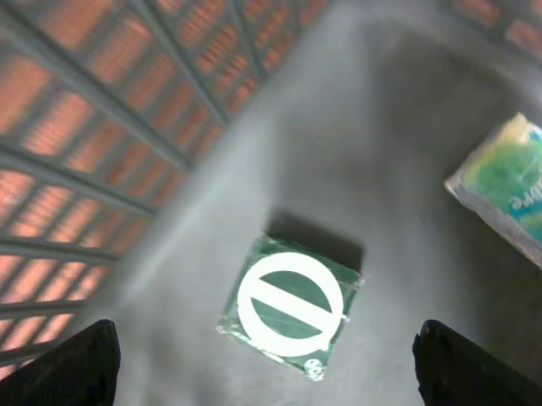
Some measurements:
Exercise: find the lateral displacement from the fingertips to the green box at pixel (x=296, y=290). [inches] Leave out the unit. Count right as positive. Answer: +0.7
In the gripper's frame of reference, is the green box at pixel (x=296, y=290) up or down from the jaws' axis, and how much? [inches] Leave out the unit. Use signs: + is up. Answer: -2.3
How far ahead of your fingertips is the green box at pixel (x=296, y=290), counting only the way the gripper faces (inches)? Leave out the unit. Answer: 3.8
